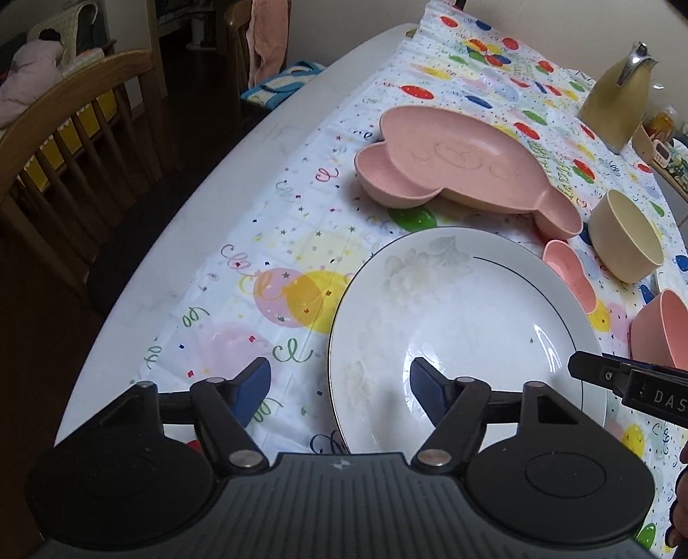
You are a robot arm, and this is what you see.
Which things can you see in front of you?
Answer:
Plate, pink dishes, cream cup, jug, chairs
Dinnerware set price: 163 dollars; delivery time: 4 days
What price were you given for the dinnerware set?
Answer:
The dinnerware set is priced at 163 dollars.
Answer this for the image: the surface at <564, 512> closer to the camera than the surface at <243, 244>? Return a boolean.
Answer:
True
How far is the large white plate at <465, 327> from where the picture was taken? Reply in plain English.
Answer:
I'd estimate 21.4 cm.
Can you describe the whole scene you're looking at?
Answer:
A large white plate with a faint floral pattern sits on a table, with pink dishes, a cream cup and a gold-coloured jug beyond it. The table is partly covered by a white cloth printed with colourful balloons and squiggles. Wooden chairs stand beside the table, and black gripper parts are visible at the bottom of the view.
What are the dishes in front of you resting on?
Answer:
A table with a balloon-print cloth
